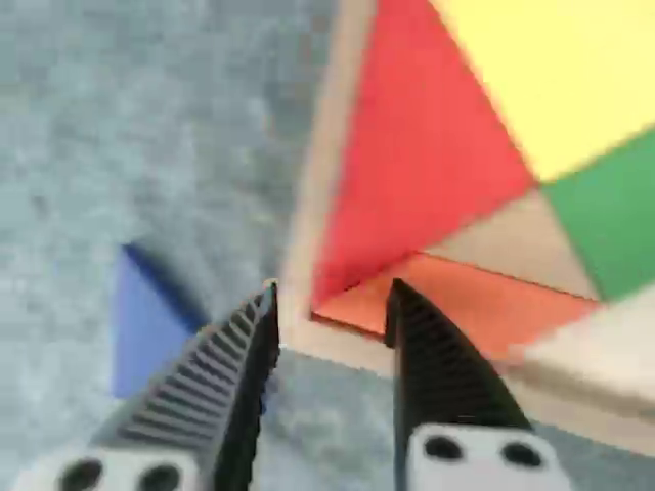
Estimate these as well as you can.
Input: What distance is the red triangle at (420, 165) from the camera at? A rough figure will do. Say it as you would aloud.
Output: One hundred twenty-one millimetres.
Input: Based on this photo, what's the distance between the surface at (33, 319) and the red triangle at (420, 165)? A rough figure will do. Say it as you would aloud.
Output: One hundred thirty millimetres.
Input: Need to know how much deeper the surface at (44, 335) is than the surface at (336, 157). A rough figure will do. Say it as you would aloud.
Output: Twenty-five millimetres.
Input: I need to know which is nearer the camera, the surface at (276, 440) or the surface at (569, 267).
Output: The surface at (569, 267).
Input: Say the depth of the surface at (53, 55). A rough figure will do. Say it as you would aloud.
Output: One hundred thirty-one millimetres.
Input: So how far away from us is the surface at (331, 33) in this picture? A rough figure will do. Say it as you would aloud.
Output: One hundred eighteen millimetres.
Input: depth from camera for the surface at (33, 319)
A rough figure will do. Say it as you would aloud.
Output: One hundred forty-nine millimetres.
